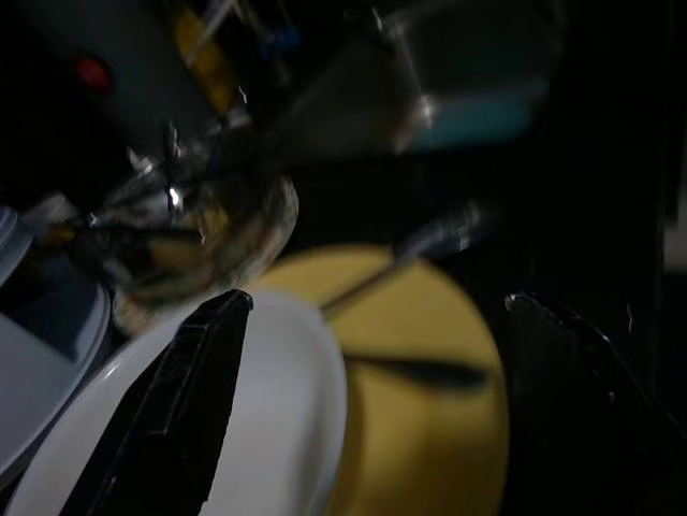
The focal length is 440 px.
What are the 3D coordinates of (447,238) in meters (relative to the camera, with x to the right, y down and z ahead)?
(0.055, -0.009, 0.241)

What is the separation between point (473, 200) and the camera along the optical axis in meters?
0.258

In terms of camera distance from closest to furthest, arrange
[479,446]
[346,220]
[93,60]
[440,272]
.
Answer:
[479,446], [440,272], [346,220], [93,60]

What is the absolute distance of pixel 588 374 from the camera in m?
0.074

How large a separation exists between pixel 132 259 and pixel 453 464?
0.802 feet

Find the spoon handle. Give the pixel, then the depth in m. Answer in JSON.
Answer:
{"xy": [429, 242], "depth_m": 0.244}

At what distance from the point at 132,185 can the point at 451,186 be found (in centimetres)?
27.2

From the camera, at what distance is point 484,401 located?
165mm

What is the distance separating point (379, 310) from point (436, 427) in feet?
0.228

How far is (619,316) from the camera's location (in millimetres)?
171

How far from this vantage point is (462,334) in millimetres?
192

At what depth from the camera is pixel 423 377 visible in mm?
184

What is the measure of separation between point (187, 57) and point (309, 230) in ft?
1.077

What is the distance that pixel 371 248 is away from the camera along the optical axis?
0.265 meters

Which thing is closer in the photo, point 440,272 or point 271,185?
point 440,272

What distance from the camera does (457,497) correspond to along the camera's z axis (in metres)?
0.145

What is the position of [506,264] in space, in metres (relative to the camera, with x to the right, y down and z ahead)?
(0.077, 0.005, 0.212)

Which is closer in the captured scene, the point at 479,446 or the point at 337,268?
the point at 479,446
